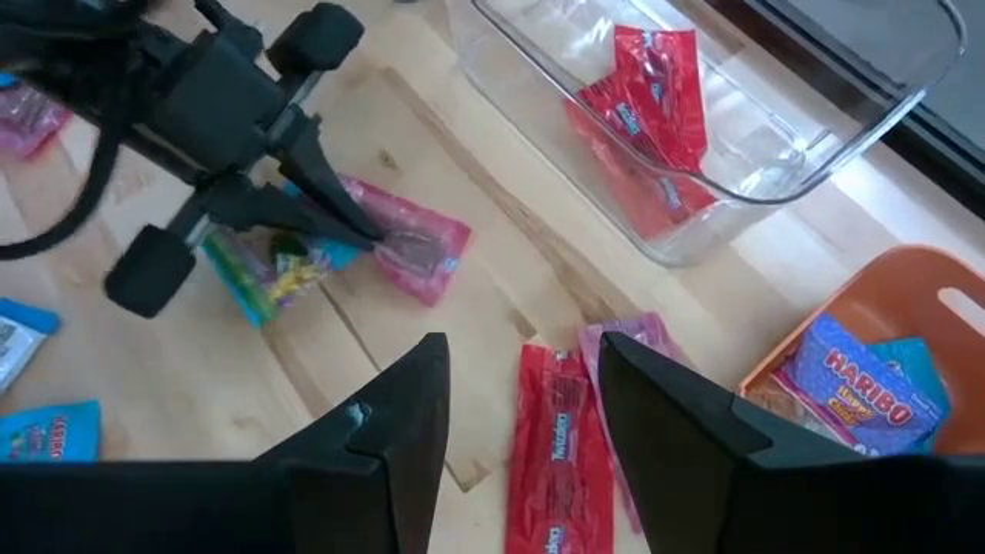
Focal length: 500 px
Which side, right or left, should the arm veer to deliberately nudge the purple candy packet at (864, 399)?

Right.

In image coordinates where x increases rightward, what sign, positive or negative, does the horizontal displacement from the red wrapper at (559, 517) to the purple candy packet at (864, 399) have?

Positive.

